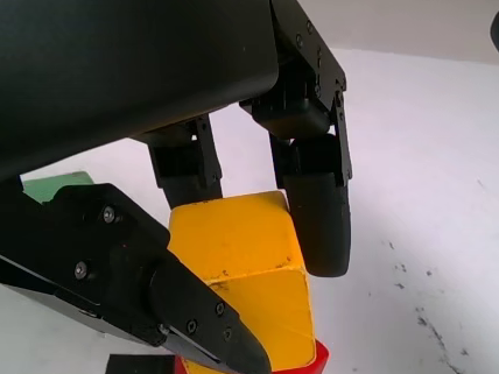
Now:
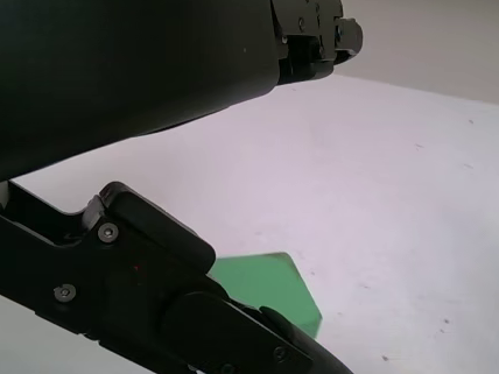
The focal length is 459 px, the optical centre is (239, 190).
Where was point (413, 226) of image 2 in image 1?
[234, 142]
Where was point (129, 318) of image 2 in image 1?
on the gripper
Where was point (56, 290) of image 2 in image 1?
on the gripper
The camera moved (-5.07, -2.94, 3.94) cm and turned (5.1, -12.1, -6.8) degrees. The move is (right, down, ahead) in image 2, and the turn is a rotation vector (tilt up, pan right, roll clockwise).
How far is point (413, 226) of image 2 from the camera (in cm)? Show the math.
Match in image 1: (234, 142)
Lens distortion: small
Without the rotation = (234, 142) rotated by (-5.1, 12.1, 6.8) degrees = (335, 188)
Shift in x = 335 - 413 = -78 px
Pixels from centre = 335 - 239 = 96 px
Depth = (focal length * move right - pixels from centre * move ahead) / shift = (459 * (-5.07) - 96 * 3.94) / (-78) = (-2327.13 - 378.24) / (-78) = -2705.37 / (-78) = 34.7 cm
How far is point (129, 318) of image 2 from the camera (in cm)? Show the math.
Match in image 1: it moves with the camera, so can't triangulate
Estimated depth: about 9.2 cm
